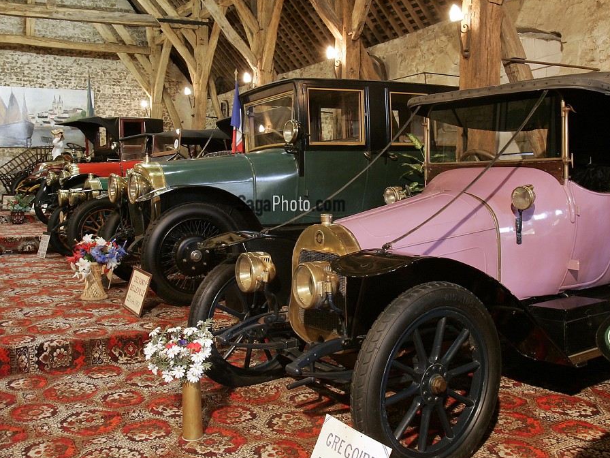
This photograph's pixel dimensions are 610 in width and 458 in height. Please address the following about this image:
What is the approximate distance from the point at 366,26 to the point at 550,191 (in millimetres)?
8181

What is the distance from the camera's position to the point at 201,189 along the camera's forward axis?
178 inches

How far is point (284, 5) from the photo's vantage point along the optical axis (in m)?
11.4

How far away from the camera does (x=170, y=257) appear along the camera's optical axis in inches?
169

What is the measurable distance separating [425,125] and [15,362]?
2.87 meters

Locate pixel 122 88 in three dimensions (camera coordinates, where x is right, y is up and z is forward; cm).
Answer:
(-548, 419, 1680)

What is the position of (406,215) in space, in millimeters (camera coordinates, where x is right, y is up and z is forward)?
(481, 68, 2733)

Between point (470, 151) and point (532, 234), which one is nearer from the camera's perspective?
point (532, 234)

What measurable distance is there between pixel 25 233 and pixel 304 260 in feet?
24.0

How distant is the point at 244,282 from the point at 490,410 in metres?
1.18

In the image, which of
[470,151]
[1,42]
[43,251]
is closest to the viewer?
[470,151]

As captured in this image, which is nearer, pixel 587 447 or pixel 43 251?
pixel 587 447

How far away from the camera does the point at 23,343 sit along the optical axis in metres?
3.50

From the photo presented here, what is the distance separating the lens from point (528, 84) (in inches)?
110

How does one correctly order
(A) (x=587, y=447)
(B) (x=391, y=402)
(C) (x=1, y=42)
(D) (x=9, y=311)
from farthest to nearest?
1. (C) (x=1, y=42)
2. (D) (x=9, y=311)
3. (A) (x=587, y=447)
4. (B) (x=391, y=402)

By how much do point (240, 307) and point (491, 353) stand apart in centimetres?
148

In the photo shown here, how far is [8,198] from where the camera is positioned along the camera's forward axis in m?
13.1

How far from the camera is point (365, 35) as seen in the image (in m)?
10.3

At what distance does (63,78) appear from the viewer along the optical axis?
15931mm

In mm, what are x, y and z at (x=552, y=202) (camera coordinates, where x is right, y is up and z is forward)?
(1175, 130, 2743)

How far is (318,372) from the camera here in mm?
2339

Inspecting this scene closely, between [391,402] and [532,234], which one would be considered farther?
[532,234]

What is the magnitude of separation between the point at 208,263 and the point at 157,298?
0.69 metres
